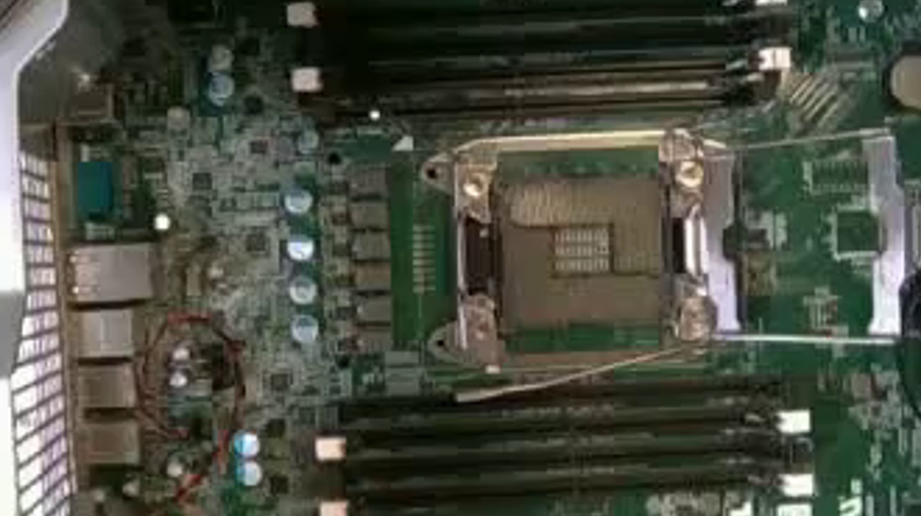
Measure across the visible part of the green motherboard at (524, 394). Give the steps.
Real size ≈ 25.1 cm
Edges: (139, 402), (896, 388)
Apparent size = √((896 − 139)² + (402 − 388)²) = 757 px
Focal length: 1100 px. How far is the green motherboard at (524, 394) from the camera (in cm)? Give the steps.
Distance = focal length × real size / apparent size = 1100 × 25.1 / 757 = 36.5 cm
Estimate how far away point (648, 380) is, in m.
0.36
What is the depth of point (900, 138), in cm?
35.9
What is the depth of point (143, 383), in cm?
35.7
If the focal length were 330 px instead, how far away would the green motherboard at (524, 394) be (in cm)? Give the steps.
Distance = focal length × real size / apparent size = 330 × 25.1 / 757 = 10.9 cm
